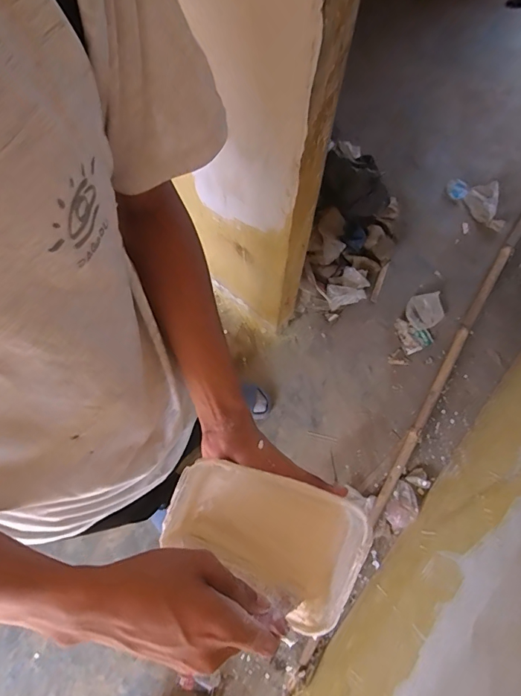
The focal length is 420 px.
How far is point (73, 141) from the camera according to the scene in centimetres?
22.6

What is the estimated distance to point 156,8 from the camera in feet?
0.819

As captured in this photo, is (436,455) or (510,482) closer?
(510,482)

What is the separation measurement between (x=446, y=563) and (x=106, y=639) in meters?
0.911

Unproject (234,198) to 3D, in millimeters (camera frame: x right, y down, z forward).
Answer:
(-59, -335, 951)

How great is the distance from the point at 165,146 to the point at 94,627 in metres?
0.346

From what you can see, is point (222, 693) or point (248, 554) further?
point (222, 693)

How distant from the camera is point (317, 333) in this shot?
153.7cm

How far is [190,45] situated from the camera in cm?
28.2

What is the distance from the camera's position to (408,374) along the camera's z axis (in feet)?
4.805

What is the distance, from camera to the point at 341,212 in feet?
4.877

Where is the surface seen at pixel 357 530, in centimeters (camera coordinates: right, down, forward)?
(8.5, 15.9, 37.2)

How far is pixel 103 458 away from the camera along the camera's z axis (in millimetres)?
400

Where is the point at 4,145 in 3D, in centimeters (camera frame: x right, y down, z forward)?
(-11.6, -9.1, 19.2)

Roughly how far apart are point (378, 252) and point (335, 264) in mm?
159

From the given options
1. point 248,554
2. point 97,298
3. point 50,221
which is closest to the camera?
point 50,221

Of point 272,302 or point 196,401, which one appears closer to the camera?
point 196,401

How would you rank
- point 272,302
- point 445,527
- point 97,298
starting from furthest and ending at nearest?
1. point 272,302
2. point 445,527
3. point 97,298

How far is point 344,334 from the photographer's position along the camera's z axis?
1532mm

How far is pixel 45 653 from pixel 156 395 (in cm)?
135.0

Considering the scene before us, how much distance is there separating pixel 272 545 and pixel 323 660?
1038 mm

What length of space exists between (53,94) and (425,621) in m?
1.071

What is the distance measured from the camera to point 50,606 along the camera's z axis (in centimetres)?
27.6
